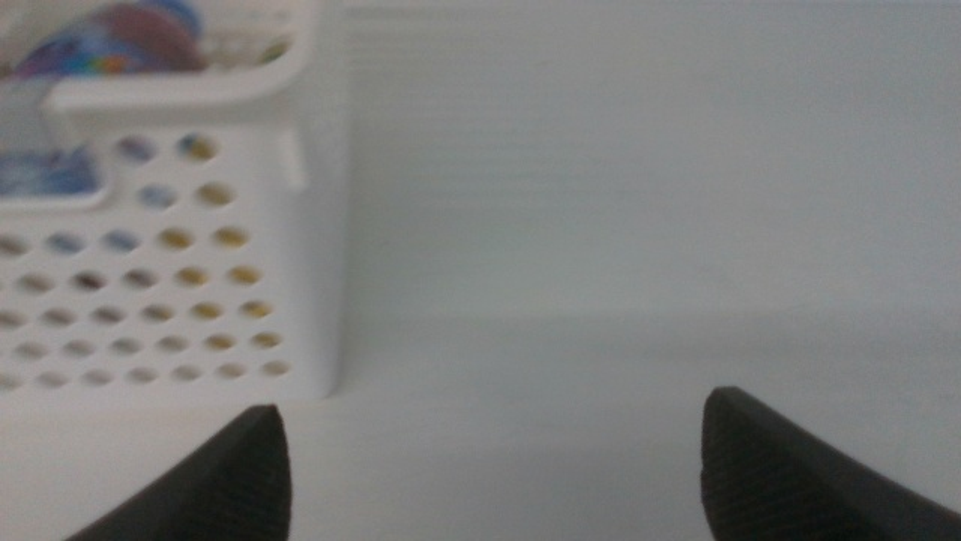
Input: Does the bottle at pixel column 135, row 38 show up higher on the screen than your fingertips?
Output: Yes.
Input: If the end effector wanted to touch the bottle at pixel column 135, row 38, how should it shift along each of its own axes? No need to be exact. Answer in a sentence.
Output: To land the fingertips on the bottle at pixel column 135, row 38, translate the gripper 140mm to the left, 61mm up and 186mm forward.
